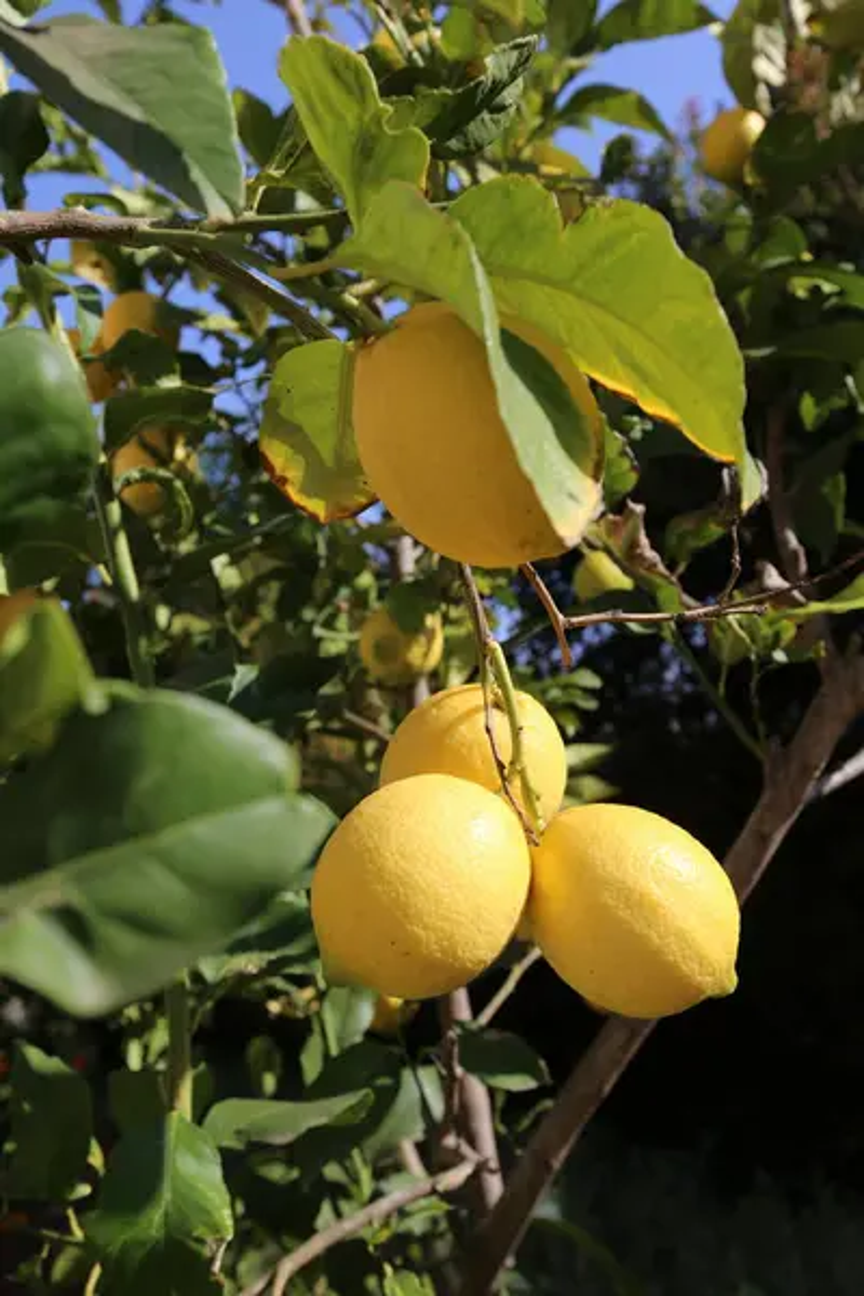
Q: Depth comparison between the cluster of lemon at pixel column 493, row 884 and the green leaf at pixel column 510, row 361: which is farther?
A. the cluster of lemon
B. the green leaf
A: A. the cluster of lemon
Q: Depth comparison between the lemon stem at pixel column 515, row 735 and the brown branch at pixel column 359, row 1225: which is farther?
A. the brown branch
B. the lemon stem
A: A. the brown branch
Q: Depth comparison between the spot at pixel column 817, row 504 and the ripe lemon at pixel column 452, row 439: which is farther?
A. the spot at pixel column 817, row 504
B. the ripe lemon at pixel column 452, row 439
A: A. the spot at pixel column 817, row 504
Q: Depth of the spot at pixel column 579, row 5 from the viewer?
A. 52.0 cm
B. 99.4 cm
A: B. 99.4 cm
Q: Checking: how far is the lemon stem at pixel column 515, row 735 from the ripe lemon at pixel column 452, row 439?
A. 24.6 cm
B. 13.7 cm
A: B. 13.7 cm
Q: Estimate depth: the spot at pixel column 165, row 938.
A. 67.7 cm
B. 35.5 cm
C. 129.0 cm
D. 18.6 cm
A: B. 35.5 cm
